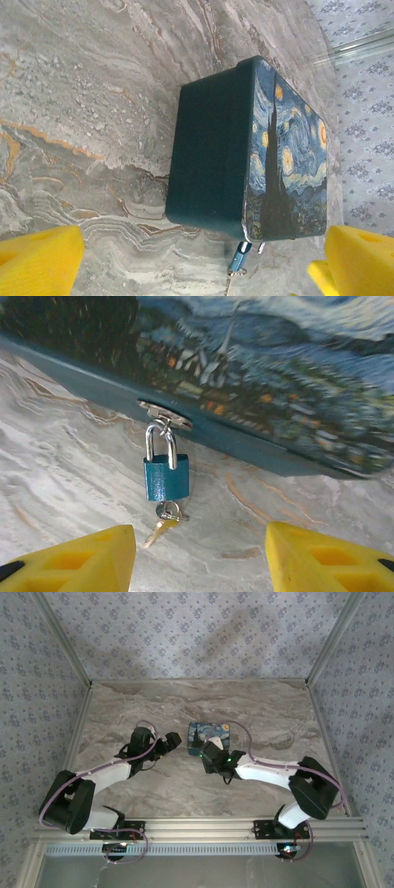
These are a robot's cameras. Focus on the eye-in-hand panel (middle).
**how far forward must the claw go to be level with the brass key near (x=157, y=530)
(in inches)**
Roughly 1.6 in.

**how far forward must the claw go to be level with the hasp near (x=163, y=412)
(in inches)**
Roughly 0.9 in.

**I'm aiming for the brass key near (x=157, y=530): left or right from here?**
Left.

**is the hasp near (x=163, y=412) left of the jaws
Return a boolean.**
True

